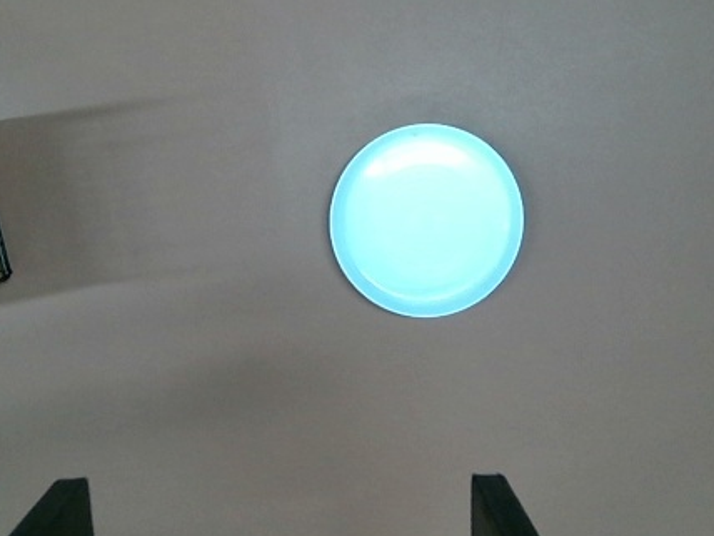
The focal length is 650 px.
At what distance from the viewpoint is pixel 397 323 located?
647mm

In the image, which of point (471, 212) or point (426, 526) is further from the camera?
point (426, 526)

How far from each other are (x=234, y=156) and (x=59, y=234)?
192 millimetres

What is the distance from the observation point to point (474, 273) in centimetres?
64.1

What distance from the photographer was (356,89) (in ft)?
2.029

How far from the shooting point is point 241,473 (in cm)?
66.2

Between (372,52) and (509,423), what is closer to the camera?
(372,52)

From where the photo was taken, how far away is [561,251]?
643 mm

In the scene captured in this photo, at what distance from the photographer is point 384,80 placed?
618 millimetres

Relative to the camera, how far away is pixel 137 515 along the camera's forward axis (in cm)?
66.4

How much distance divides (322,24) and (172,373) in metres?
0.374

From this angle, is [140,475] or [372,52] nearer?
[372,52]

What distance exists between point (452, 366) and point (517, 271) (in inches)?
4.50

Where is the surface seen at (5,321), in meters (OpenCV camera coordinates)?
(-0.356, 0.054, 0.636)

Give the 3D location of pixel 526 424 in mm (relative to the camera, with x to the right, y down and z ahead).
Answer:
(170, 158, 663)

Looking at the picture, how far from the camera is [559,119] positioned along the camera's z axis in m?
0.627

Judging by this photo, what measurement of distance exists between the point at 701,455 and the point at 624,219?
25.4cm

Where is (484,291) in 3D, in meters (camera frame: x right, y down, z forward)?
(0.123, 0.022, 0.632)

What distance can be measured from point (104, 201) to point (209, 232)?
109 millimetres

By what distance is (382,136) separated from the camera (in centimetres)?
61.9

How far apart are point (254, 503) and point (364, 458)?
12.4 cm
